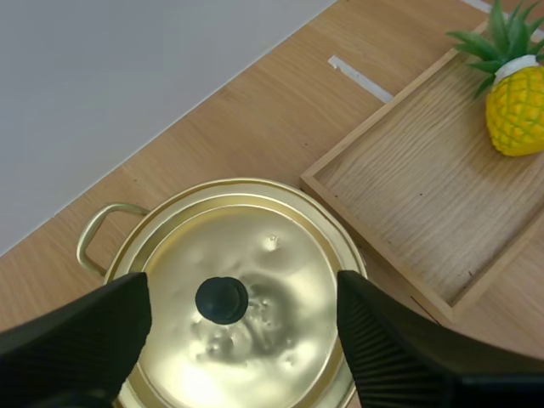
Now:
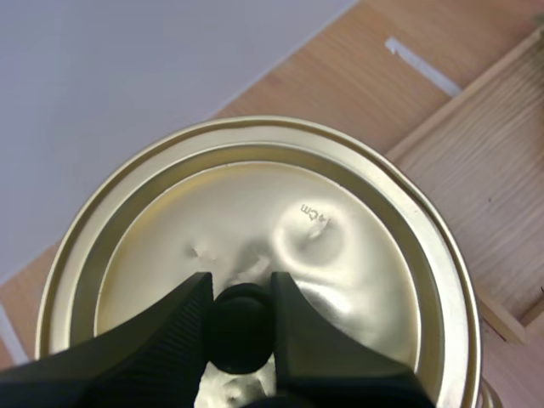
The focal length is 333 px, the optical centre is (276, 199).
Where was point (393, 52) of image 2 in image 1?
[335, 67]
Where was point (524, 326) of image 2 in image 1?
[452, 306]
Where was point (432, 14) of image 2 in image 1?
[369, 35]
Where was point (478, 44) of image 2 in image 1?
[410, 59]
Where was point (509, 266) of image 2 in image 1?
[440, 253]
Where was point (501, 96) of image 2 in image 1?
[430, 102]
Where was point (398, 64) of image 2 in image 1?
[339, 77]
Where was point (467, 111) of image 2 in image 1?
[400, 116]
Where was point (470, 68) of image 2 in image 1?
[403, 79]
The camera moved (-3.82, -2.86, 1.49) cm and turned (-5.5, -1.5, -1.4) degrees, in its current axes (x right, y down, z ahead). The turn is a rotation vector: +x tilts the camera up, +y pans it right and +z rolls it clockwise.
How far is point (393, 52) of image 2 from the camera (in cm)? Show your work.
Same point in image 1: (335, 67)
Lens distortion: small
Corrected for the turn = (335, 67) rotated by (5.5, 1.5, 1.4) degrees = (351, 29)
Disparity in x = 351 - 393 = -42 px
Pixels from centre = 351 - 276 = 75 px
Depth = (focal length · move right - pixels from centre · move ahead) / disparity = (333 · (-3.82) - 75 · 1.49) / (-42) = (-1272.06 - 111.75) / (-42) = -1383.81 / (-42) = 32.9 cm
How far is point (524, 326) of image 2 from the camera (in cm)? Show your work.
Same point in image 1: (452, 306)
Lens distortion: small
Corrected for the turn = (452, 306) rotated by (5.5, 1.5, 1.4) degrees = (456, 277)
Disparity in x = 456 - 524 = -68 px
Pixels from centre = 456 - 276 = 180 px
Depth = (focal length · move right - pixels from centre · move ahead) / disparity = (333 · (-3.82) - 180 · 1.49) / (-68) = (-1272.06 - 268.2) / (-68) = -1540.26 / (-68) = 22.7 cm
